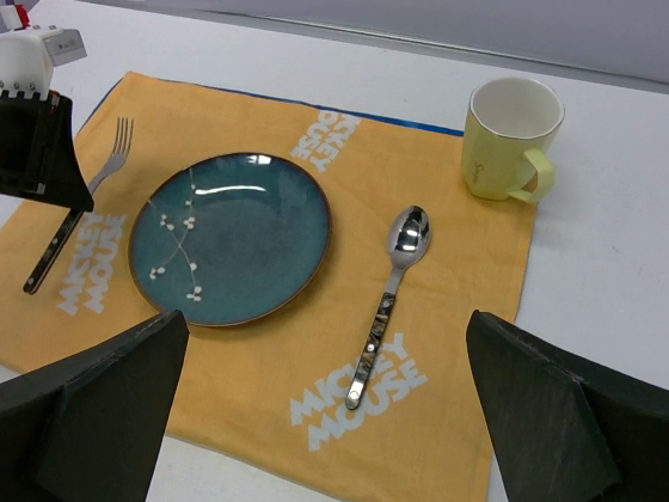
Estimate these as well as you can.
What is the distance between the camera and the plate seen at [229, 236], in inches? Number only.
19.9
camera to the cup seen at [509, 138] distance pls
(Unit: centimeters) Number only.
41.3
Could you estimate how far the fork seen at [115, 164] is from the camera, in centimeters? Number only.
57.0
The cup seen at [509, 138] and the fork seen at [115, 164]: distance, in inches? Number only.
17.7
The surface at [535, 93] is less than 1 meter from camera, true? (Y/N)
Y.
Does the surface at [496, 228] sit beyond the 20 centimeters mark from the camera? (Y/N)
Y.
